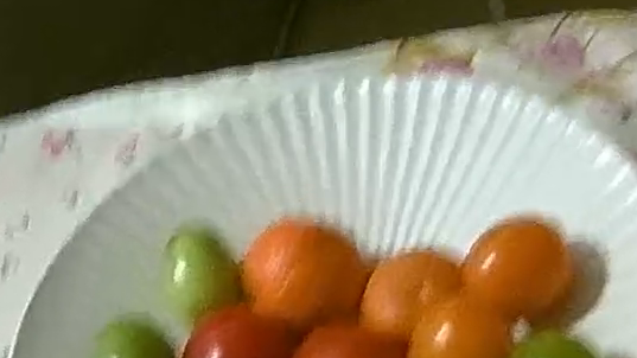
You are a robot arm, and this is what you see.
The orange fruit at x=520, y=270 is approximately 3 cm in width.
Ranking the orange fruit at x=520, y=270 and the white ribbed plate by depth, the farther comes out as the white ribbed plate.
